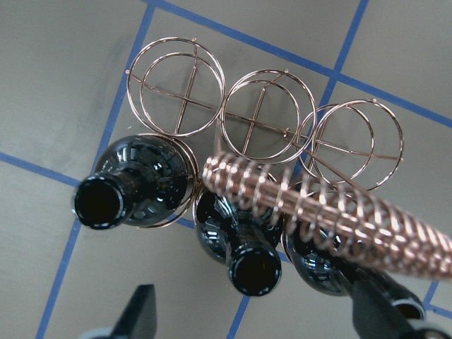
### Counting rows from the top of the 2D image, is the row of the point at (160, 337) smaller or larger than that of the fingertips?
larger

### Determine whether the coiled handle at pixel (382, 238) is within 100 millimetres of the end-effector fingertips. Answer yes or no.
yes

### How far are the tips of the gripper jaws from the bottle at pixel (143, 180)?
9.0 centimetres

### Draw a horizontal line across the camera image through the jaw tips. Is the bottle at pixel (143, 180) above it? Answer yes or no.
yes

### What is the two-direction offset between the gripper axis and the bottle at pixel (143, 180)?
left 6.3 centimetres / up 4.9 centimetres

